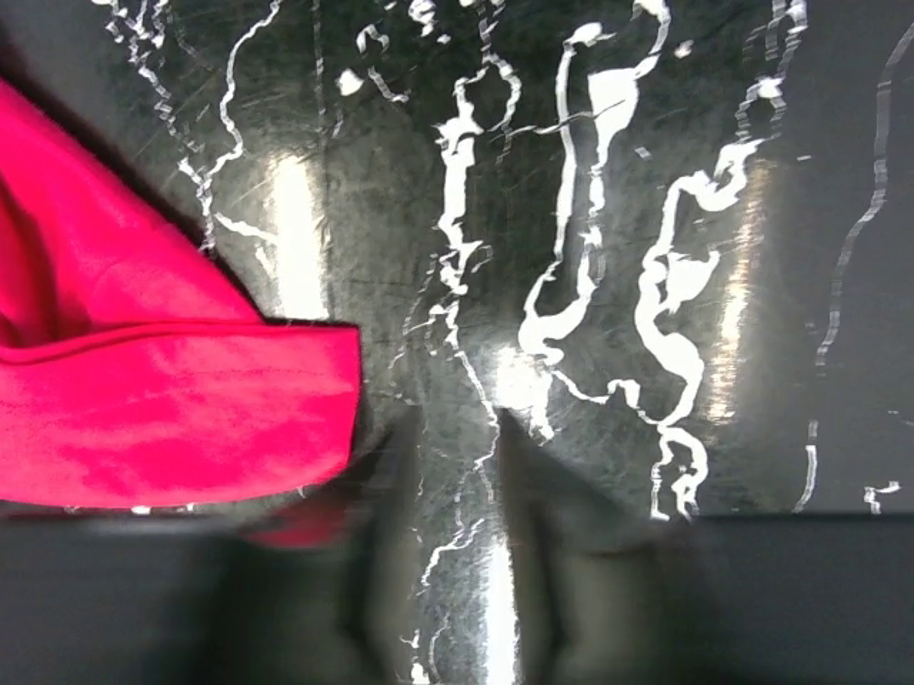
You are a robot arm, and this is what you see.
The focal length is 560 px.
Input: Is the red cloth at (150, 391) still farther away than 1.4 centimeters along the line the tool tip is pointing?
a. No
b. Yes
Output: b.
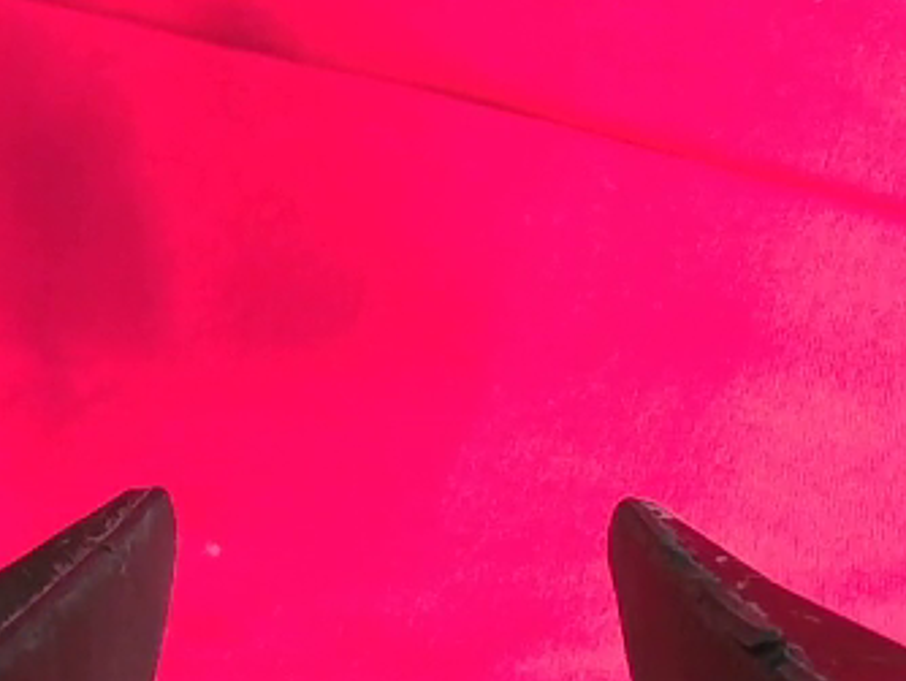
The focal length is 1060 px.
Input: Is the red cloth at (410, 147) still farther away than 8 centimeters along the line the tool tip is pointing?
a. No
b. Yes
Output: a.
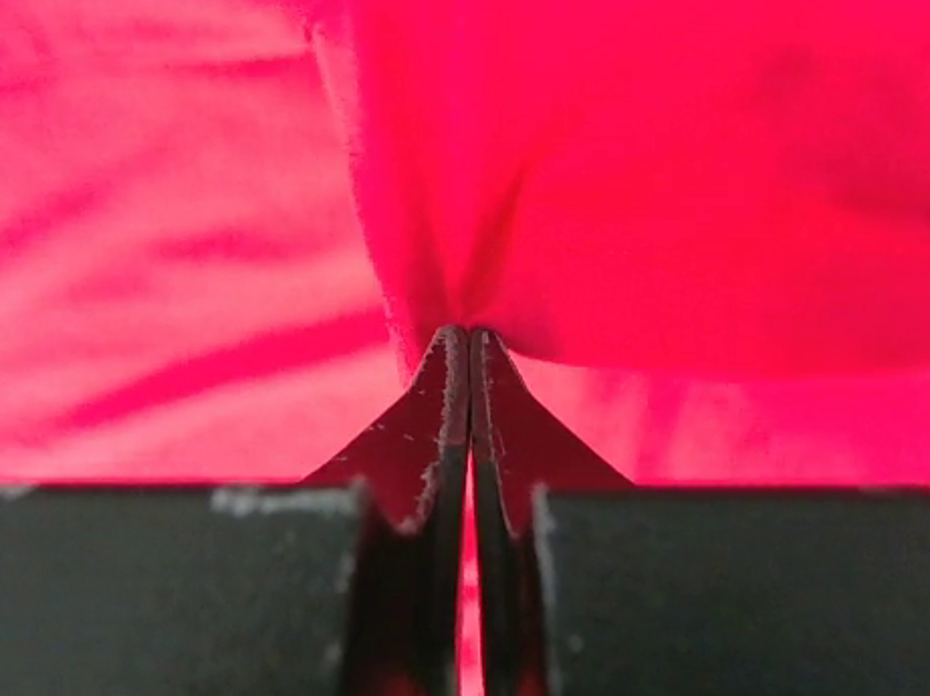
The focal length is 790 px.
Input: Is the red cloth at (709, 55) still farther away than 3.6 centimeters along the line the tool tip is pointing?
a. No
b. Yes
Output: b.
